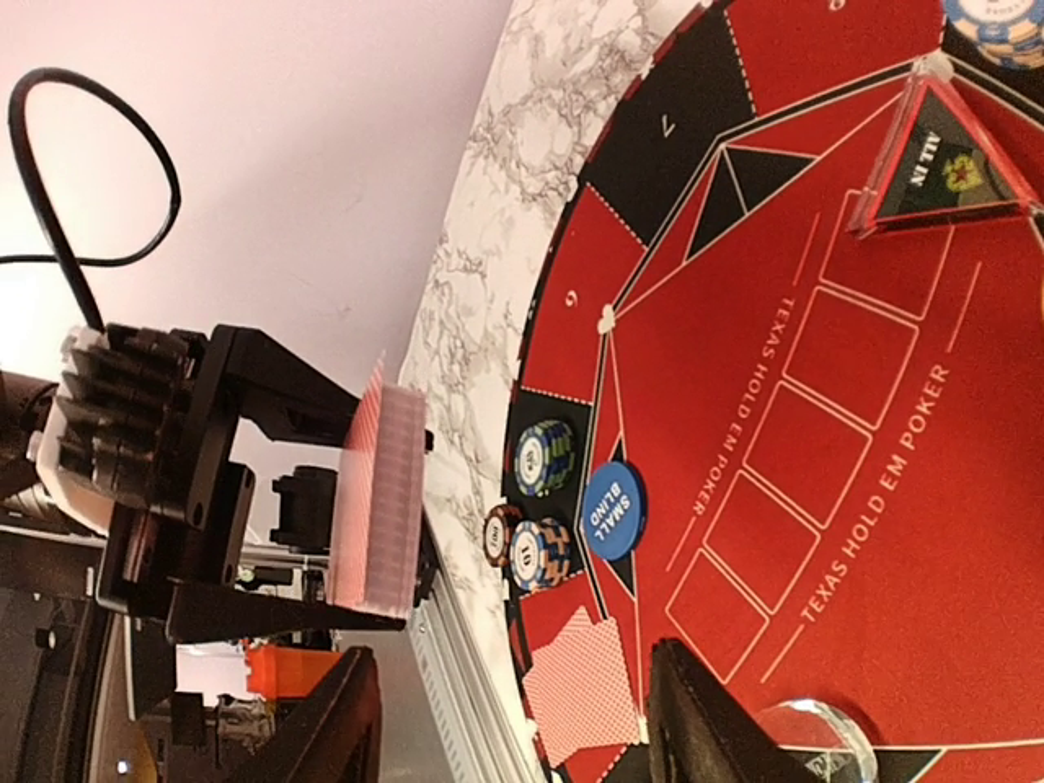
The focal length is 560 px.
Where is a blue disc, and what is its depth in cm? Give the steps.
Location: (612, 508)
Edges: (614, 460), (614, 561)
Span in the image = 561 − 460 = 101 px
Physical span ≈ 4.9 cm
Distance from the camera = focal length × physical span / span in the image = 560 × 4.9 / 101 = 27.2 cm
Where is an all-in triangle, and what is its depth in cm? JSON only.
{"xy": [946, 155], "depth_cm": 12.7}
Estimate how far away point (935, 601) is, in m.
0.121
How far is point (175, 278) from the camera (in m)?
0.600
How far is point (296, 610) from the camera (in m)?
0.160
